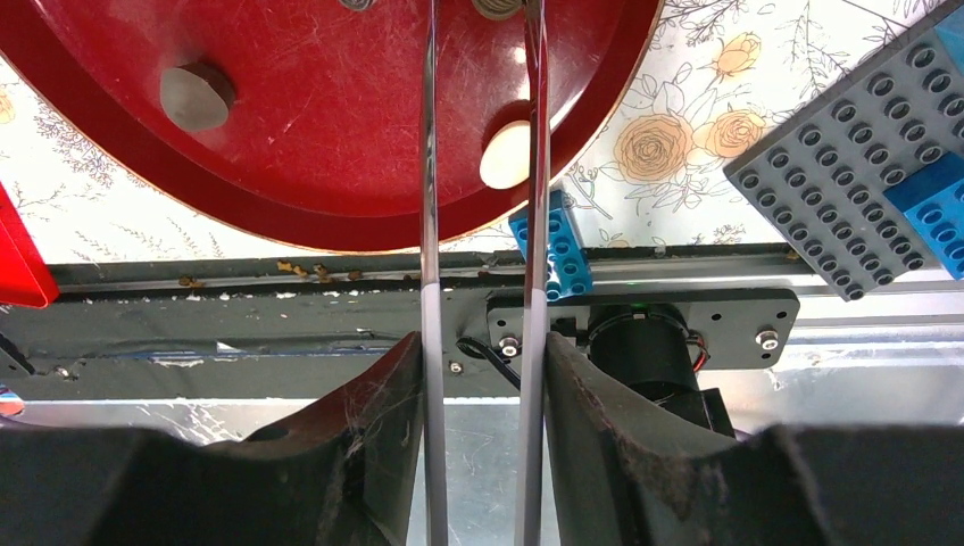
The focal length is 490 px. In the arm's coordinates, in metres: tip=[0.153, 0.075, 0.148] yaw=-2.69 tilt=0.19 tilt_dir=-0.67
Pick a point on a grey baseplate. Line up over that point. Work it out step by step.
Grey baseplate: at (878, 127)
Spot straight below the gripper: (507, 152)
Gap right in the image ≈ 0.177 m
Gap up in the image ≈ 0.014 m
Image right, in the arm's axes = (cos(yaw), sin(yaw)) = (cos(-2.69), sin(-2.69)) = (-0.900, -0.436)
Image up, in the arm's axes = (-sin(yaw), cos(yaw)) = (0.436, -0.900)
Move = gap right * image right + gap up * image up = 0.177 * (-0.900, -0.436) + 0.014 * (0.436, -0.900) = (-0.153, -0.090) m
Target = tip + move = (0.153, 0.075) + (-0.153, -0.090) = (0.000, -0.015) m
Distance to move = sqrt((-0.153)^2 + (-0.090)^2) = 0.178 m
Lined up before moving (within 0.02 m)? 0.178 >= 0.02, so no
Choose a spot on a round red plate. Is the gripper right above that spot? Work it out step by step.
Round red plate: at (302, 171)
Spot straight below the gripper: (507, 152)
Gap right in the image ≈ -0.117 m
Gap up in the image ≈ -0.023 m
Image right, in the arm's axes = (cos(yaw), sin(yaw)) = (cos(-2.69), sin(-2.69)) = (-0.900, -0.436)
Image up, in the arm's axes = (-sin(yaw), cos(yaw)) = (0.436, -0.900)
Move = gap right * image right + gap up * image up = -0.117 * (-0.900, -0.436) + (-0.023) * (0.436, -0.900) = (0.095, 0.072) m
Target = tip + move = (0.153, 0.075) + (0.095, 0.072) = (0.248, 0.147) m
Distance to move = sqrt(0.095^2 + 0.072^2) = 0.119 m
Lined up (within 0.02 m)? 0.119 >= 0.02, so no
